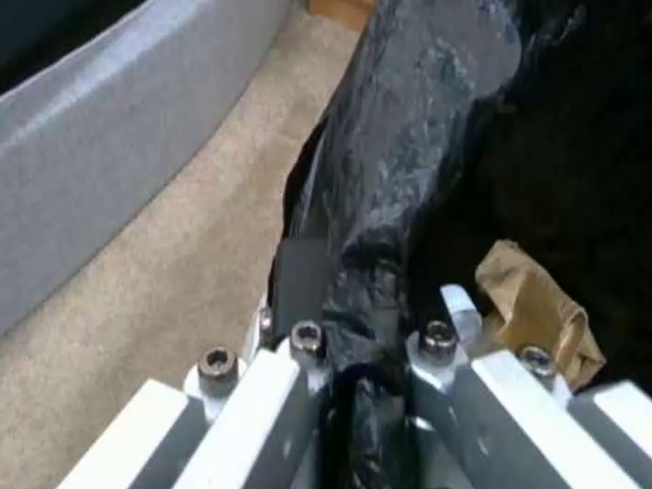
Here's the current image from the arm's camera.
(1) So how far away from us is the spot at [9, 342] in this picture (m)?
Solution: 0.487 m
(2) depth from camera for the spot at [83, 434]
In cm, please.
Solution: 45.5 cm
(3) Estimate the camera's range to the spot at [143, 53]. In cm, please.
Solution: 49.9 cm
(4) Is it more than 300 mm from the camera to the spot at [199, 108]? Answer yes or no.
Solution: yes
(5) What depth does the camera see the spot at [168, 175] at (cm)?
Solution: 62.3 cm
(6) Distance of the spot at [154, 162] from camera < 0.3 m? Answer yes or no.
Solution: no
